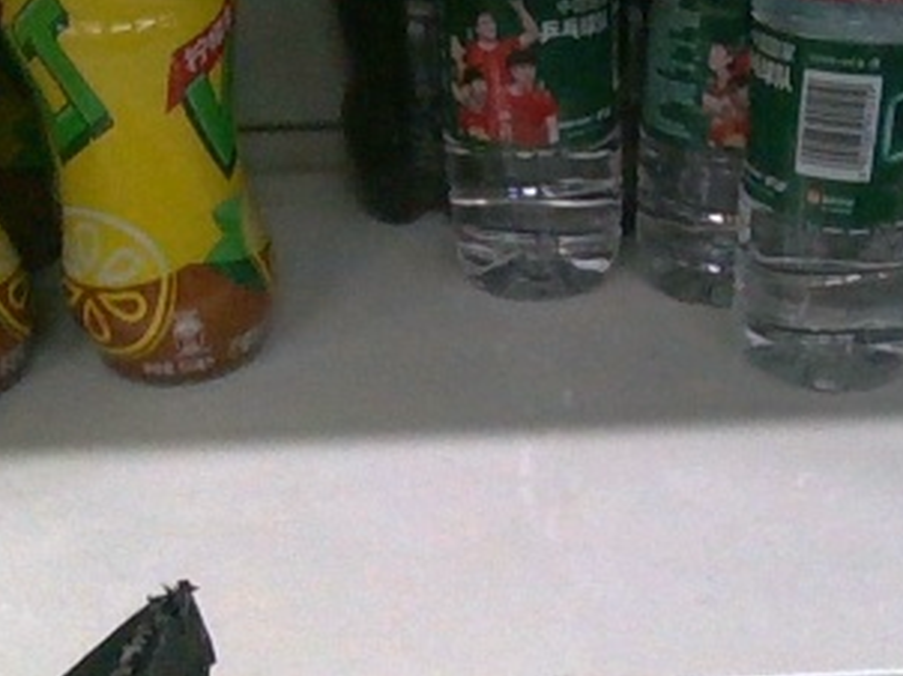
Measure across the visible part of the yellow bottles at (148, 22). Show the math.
True size: about 6.3 cm
Edge pixels: (7, 42), (235, 10)
Size in the image = sqrt((235 - 7)^2 + (42 - 10)^2) = 230 px
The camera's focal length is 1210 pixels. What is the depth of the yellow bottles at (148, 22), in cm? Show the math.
Depth = focal length * true size / size in the image = 1210 * 6.3 / 230 = 33.1 cm
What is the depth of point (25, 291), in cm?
39.3
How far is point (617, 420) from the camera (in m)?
0.382
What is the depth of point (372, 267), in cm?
47.1
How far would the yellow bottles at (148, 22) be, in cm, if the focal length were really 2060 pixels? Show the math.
Depth = focal length * true size / size in the image = 2060 * 6.3 / 230 = 56.4 cm
